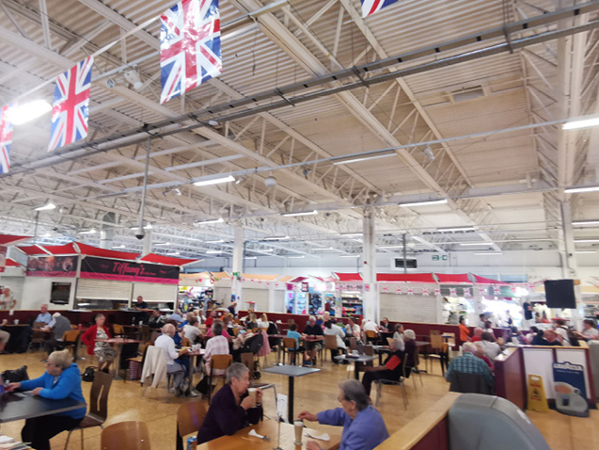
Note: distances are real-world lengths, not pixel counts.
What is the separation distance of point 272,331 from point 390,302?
5.44m

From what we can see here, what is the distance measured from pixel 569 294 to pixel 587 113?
16.2ft

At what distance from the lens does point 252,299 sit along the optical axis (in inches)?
755

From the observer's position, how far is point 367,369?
720 centimetres

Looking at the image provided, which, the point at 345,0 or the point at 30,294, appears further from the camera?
the point at 30,294

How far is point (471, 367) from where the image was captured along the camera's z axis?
6.43 meters

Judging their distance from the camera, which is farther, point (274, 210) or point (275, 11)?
point (274, 210)

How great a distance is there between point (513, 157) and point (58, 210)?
1826 centimetres

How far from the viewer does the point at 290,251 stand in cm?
3399

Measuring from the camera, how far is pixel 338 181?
46.5 ft

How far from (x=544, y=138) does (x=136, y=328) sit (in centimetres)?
1154

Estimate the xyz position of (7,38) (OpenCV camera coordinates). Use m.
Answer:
(-3.76, -2.40, 4.77)

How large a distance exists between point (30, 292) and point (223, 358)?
9465 millimetres

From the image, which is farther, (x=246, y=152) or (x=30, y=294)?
(x=30, y=294)

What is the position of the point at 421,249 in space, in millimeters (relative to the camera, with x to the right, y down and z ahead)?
(7996, 1598, 29431)

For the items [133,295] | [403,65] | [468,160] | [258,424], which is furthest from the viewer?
[133,295]

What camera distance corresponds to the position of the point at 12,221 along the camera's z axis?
20.1m

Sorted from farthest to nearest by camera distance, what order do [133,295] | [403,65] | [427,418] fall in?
[133,295]
[403,65]
[427,418]

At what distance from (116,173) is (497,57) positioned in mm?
11538

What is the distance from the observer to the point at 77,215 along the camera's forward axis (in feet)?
62.0

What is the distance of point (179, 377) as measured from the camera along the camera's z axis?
24.0ft

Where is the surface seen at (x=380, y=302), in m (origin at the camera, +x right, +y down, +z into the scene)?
(3.06, 3.02, 17.13)

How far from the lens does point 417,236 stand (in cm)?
2154
